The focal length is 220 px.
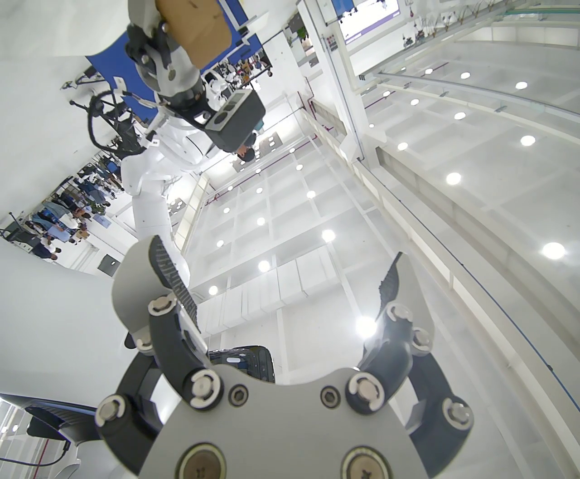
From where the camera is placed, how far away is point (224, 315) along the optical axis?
255.88 inches

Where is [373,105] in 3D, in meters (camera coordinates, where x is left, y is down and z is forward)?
(-3.044, -4.686, 7.090)

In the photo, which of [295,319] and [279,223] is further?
[279,223]

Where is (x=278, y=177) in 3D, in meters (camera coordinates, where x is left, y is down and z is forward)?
(0.144, -2.714, 8.683)

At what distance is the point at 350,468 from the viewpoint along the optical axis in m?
0.045

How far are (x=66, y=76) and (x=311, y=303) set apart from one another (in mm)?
5901

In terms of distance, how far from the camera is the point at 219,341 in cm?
625.9

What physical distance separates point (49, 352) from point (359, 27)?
7.874 meters

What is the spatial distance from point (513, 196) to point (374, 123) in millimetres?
4564

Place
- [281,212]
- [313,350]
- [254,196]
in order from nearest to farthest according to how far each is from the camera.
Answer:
[313,350] < [281,212] < [254,196]

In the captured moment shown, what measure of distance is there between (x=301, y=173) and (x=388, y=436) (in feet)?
28.674

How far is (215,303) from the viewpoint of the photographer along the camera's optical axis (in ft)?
22.422

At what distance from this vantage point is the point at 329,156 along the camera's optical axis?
8.210 meters

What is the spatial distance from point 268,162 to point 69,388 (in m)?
9.569

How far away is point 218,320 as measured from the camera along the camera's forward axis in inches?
255.01

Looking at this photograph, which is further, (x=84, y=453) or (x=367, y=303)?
(x=367, y=303)

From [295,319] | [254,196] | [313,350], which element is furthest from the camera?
[254,196]

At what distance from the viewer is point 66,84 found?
2040mm

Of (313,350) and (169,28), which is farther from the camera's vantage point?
(313,350)

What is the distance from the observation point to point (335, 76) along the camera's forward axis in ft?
18.977

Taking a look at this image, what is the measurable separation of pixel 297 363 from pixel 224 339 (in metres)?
2.305

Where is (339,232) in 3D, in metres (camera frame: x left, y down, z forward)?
(-1.754, -0.399, 6.719)

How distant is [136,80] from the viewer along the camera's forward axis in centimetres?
92.1
